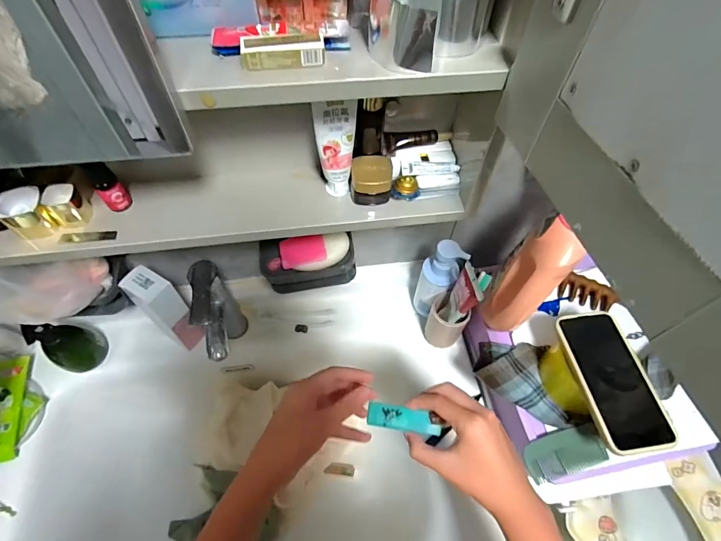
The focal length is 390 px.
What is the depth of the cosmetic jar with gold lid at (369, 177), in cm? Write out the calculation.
Opposite edges: (371, 155), (371, 205)
Physical size: about 5.6 cm
Apparent size = 205 - 155 = 50 px
Depth = focal length * physical size / apparent size = 390 * 5.6 / 50 = 43.7 cm
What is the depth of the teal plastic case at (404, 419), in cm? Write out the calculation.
Opposite edges: (367, 411), (443, 427)
Physical size: about 7.9 cm
Apparent size = sqrt((443 - 367)^2 + (427 - 411)^2) = 78 px
Depth = focal length * physical size / apparent size = 390 * 7.9 / 78 = 39.5 cm
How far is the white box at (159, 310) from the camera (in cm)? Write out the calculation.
Opposite edges: (130, 270), (200, 341)
Physical size: about 15.1 cm
Apparent size = sqrt((200 - 130)^2 + (341 - 270)^2) = 100 px
Depth = focal length * physical size / apparent size = 390 * 15.1 / 100 = 58.9 cm
